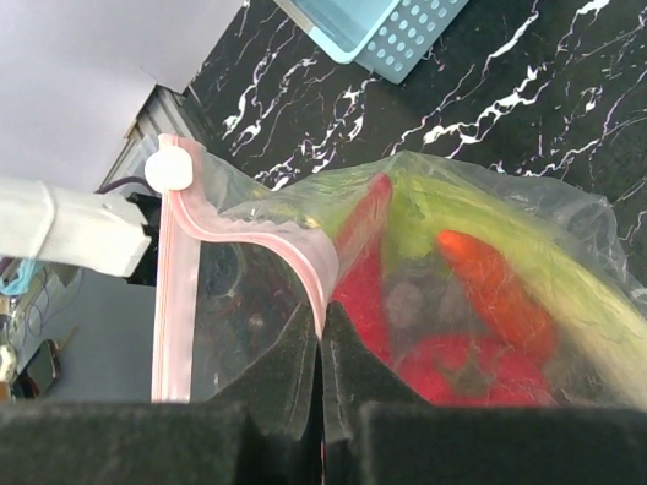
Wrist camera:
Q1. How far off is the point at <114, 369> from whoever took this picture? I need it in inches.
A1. 28.8 inches

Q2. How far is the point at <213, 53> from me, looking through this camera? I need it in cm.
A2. 70.8 centimetres

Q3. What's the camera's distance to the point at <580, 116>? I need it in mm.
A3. 405 millimetres

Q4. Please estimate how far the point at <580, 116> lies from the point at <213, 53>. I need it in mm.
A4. 484 millimetres

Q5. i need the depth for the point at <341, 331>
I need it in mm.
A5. 116 millimetres

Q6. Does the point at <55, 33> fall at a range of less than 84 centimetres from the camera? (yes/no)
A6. yes

